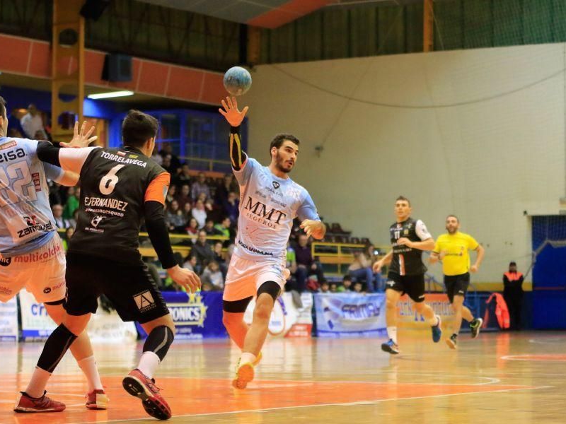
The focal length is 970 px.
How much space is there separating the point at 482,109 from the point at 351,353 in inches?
704

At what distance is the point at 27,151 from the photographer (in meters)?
7.14

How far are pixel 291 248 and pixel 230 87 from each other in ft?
60.5

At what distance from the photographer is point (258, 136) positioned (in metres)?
36.1

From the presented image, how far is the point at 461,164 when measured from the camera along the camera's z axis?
3266 centimetres

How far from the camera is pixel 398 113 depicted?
33698 mm

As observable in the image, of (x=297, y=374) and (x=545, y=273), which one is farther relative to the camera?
(x=545, y=273)

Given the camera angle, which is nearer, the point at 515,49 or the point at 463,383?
the point at 463,383

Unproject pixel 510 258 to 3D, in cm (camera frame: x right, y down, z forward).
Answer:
(742, 151, 3148)

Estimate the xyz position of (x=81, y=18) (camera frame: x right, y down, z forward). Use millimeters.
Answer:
(-6065, -5852, 29125)

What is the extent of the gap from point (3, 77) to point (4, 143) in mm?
24079

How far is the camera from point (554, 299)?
31.3 m

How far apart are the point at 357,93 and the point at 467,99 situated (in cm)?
402

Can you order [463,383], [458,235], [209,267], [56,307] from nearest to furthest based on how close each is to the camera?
1. [56,307]
2. [463,383]
3. [458,235]
4. [209,267]

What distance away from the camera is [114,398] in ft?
26.2

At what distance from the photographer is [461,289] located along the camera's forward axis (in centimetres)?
1890

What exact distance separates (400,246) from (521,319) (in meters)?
16.2

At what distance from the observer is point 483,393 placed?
8312mm

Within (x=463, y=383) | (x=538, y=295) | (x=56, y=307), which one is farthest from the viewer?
(x=538, y=295)

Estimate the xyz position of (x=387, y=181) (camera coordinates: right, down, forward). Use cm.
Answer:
(367, -106, 3398)

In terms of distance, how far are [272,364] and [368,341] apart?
9339 mm

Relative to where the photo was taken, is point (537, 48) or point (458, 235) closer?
point (458, 235)

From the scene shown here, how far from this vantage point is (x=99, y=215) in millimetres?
6542
